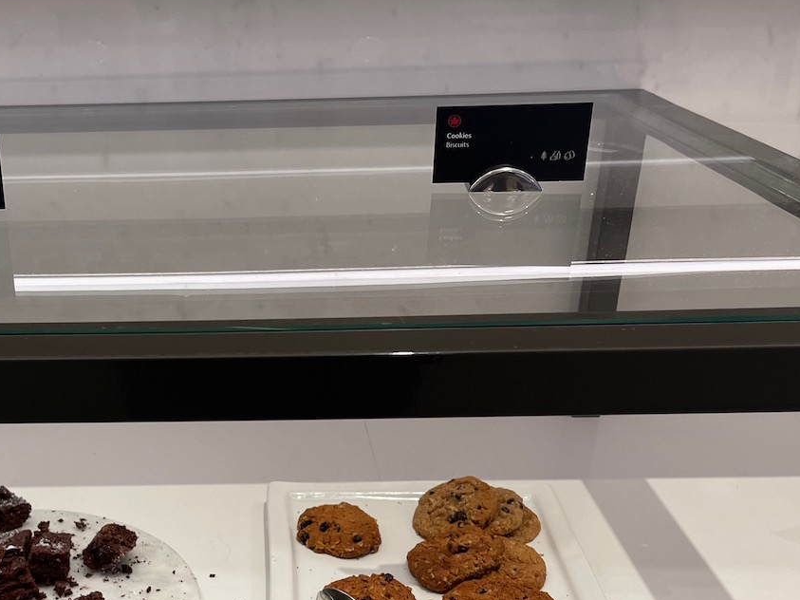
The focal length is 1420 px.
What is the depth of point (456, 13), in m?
1.083
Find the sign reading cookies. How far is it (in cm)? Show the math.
Pixel: (512, 140)
Opposite edges: (434, 144), (589, 138)
Span in pixels = √((589 − 434)² + (144 − 138)²) = 155 px
True span ≈ 9.0 cm
Depth = focal length × true span / span in pixels = 1420 × 9.0 / 155 = 82.5 cm
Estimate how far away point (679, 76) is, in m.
1.100
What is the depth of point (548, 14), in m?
1.079
